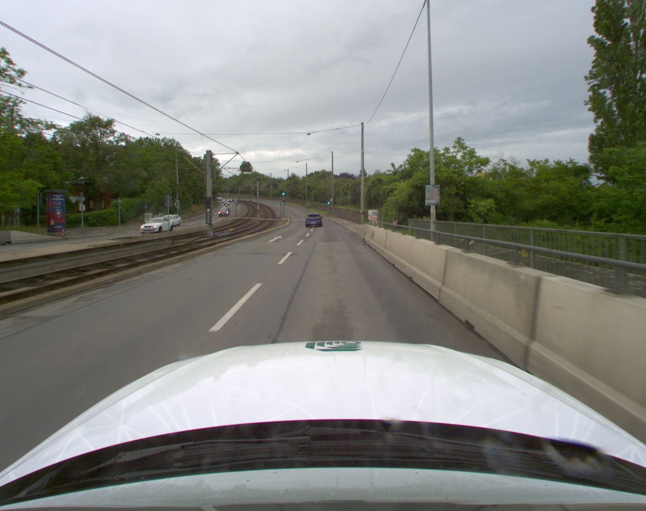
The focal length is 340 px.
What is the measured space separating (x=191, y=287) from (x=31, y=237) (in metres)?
24.6

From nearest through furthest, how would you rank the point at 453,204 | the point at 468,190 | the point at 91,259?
the point at 91,259
the point at 453,204
the point at 468,190

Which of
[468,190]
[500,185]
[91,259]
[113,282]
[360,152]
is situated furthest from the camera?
[360,152]

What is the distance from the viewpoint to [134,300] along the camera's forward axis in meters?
6.30

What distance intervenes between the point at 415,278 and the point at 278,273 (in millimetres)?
3434

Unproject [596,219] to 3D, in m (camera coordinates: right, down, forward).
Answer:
(17.70, -2.29, 21.60)

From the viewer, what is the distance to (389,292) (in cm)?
653

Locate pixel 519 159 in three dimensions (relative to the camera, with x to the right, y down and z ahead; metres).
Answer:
(17.18, -8.25, 28.61)

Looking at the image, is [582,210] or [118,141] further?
[118,141]

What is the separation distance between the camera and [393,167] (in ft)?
135

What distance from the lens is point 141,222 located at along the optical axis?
53929 millimetres

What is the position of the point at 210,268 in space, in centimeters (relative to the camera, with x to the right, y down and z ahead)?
(-313, 32, 968)

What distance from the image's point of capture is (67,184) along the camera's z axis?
49940 millimetres

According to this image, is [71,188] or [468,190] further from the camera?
[71,188]

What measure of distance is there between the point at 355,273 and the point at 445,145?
17175mm

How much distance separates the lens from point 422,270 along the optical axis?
282 inches

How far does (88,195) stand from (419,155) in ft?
193

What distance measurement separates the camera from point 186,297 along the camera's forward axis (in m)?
6.39

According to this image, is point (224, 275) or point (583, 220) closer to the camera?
point (224, 275)

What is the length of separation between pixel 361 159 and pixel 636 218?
77.9ft

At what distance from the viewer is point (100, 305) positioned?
19.7 ft

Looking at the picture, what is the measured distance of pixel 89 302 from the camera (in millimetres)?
6273

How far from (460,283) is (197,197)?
81702mm
